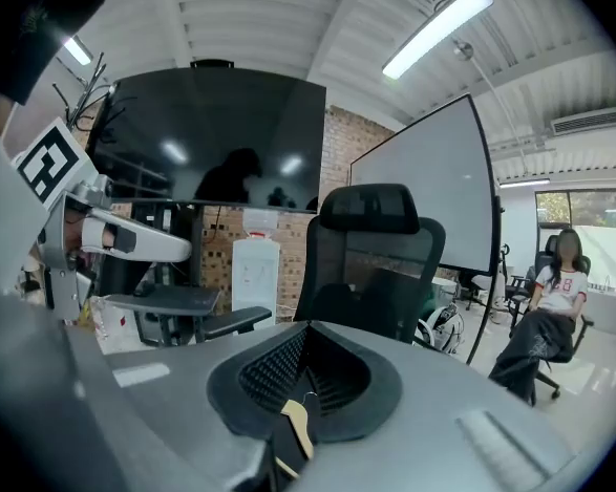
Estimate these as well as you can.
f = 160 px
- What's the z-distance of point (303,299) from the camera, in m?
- 0.606 metres
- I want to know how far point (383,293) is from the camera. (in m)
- 0.460 metres
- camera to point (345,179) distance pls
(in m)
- 1.482 metres
